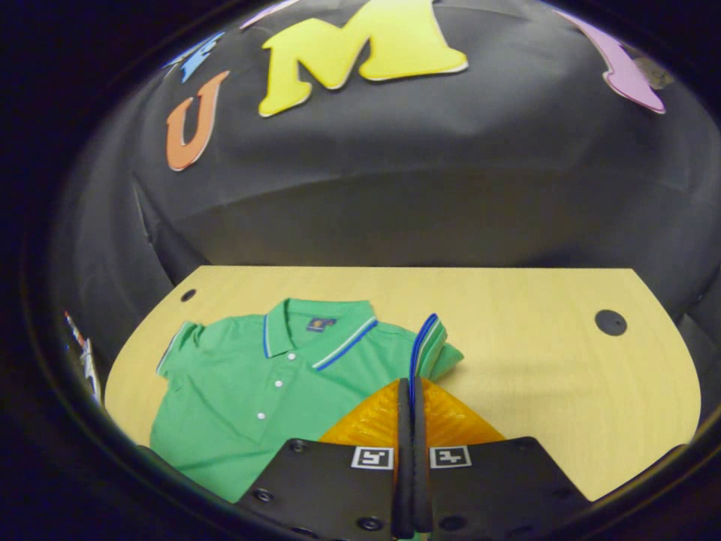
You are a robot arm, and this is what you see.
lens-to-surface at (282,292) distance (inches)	17.1
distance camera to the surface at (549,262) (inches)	12.4
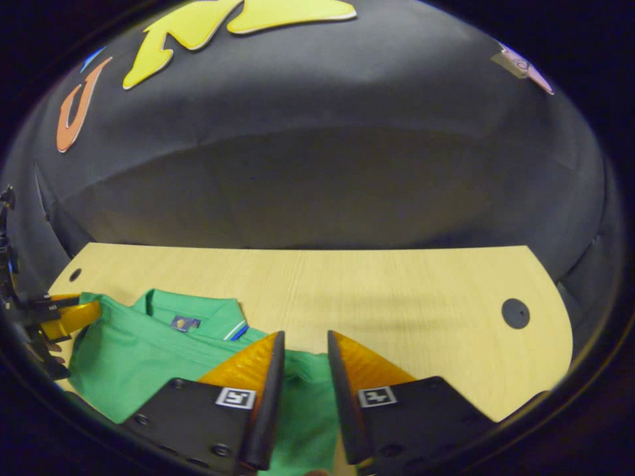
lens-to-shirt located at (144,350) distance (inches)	5.7
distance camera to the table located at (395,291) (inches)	9.0
